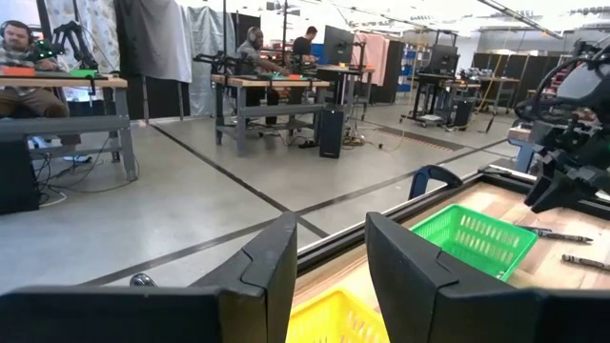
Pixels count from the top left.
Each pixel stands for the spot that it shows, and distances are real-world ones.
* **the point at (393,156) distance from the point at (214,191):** 7.7 feet
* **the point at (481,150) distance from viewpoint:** 14.4 feet
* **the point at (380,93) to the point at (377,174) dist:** 10.2 feet
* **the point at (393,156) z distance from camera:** 13.1 feet
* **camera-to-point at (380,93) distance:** 19.5 feet
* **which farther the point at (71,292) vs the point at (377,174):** The point at (377,174)
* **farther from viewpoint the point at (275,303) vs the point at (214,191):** The point at (214,191)
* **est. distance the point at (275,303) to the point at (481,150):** 16.4 feet
